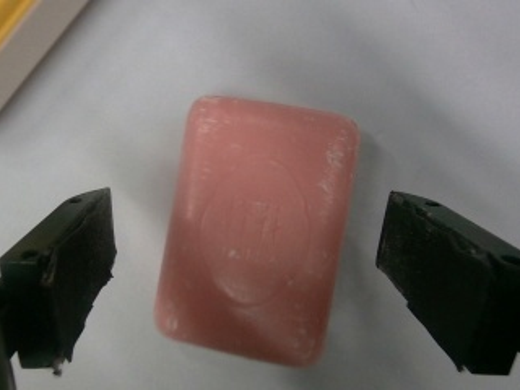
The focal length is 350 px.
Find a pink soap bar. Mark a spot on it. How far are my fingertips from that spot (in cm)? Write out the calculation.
Where the fingertips would meet: at (238, 221), depth ≈ 11.2 cm
Pink soap bar: at (260, 215), depth ≈ 10.2 cm
Ahead = object depth - fingertip depth = 10.2 - 11.2 = -1.0 cm
Right of the fingertips ≈ 0.6 cm
Down from the fingertips ≈ -0.3 cm
Straight-line distance = sqrt(ahead^2 + right^2 + down^2) = sqrt((-1.0)^2 + 0.6^2 + (-0.3)^2) = 1.2 cm
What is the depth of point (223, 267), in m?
0.103
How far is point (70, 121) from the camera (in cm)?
13.9
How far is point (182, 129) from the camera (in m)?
0.135
